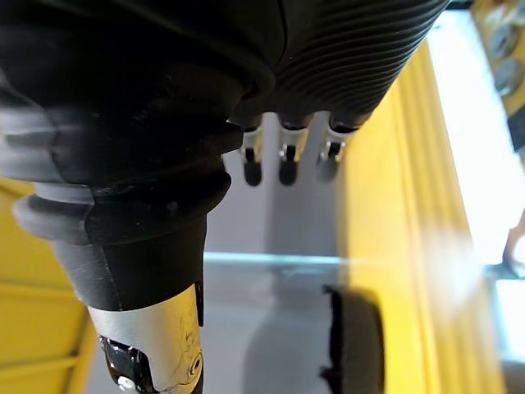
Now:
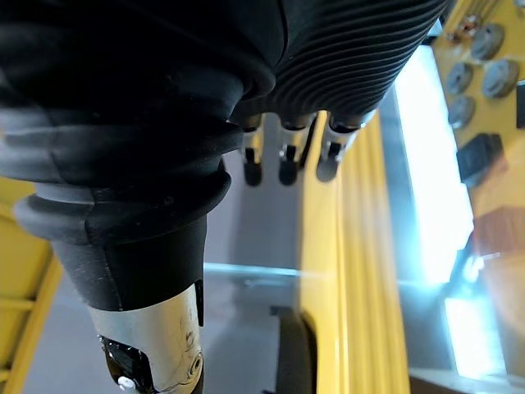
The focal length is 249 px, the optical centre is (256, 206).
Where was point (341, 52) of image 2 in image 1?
on the gripper
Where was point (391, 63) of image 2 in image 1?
on the gripper
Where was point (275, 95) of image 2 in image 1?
on the gripper
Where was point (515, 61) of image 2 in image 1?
out of view
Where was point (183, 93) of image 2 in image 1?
on the gripper
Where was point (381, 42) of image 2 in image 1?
on the gripper
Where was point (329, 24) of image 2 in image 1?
on the gripper
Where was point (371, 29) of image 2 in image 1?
on the gripper
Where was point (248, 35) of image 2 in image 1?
on the gripper
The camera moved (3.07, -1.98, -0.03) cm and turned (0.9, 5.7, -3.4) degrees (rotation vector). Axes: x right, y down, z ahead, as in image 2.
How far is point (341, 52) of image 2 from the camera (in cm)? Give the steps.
Match in image 1: it moves with the camera, so can't triangulate
Depth by eye ≈ 7.3 cm
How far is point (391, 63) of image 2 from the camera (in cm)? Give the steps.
Match in image 1: it moves with the camera, so can't triangulate
Depth by eye ≈ 8.0 cm
